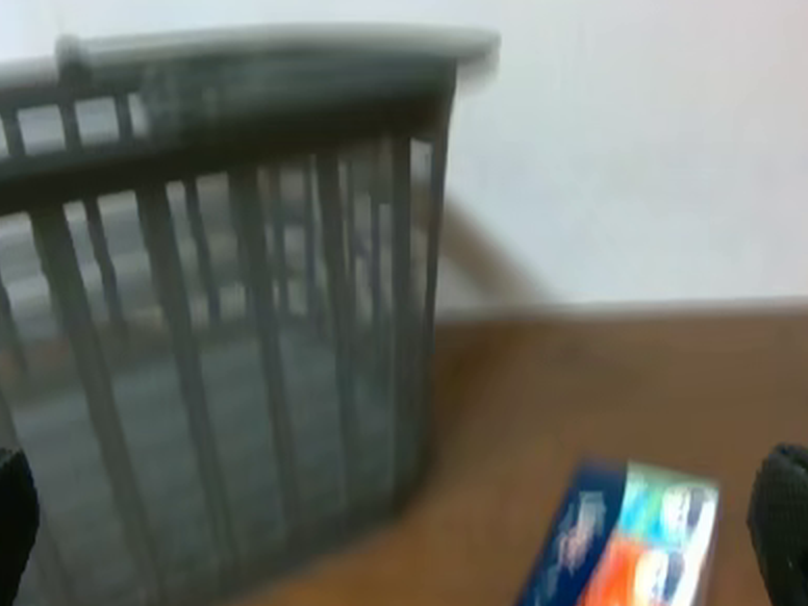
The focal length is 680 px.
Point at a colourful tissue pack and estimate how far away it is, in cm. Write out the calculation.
Location: (617, 582)
Endpoints: (542, 550), (711, 550)
Apparent size = 711 − 542 = 169 px
Physical size ≈ 7.7 cm
Distance = focal length × physical size ÷ apparent size = 680 × 7.7 ÷ 169 = 31.0 cm
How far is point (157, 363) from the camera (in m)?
0.27
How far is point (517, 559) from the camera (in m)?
0.38
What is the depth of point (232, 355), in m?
0.29
